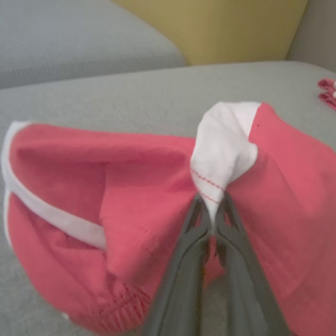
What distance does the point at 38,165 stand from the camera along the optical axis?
125mm

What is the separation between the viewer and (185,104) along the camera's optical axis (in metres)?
0.278

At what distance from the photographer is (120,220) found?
11.0 cm

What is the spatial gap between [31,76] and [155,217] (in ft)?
1.460

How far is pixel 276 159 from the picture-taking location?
13.4cm

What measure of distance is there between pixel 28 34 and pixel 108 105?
1.116 feet

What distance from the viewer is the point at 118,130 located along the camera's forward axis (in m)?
0.233

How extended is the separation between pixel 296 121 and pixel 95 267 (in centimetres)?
27.6

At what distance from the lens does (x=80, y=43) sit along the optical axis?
0.489m

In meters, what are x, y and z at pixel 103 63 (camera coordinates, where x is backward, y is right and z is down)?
(-0.487, -0.126, -0.206)

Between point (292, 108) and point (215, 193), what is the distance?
10.89 inches

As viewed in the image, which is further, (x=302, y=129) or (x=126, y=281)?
(x=302, y=129)

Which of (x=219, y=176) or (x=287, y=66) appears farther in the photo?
(x=287, y=66)

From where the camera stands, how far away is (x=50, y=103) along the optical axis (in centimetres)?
26.9

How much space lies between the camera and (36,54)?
45.0 cm

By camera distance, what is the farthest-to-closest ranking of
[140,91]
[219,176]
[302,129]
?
[140,91] → [302,129] → [219,176]

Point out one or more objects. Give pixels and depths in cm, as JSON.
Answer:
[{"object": "garment", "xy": [296, 196], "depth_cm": 11.0}]

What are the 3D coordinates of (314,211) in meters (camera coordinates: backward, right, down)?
(-0.105, 0.075, 0.023)
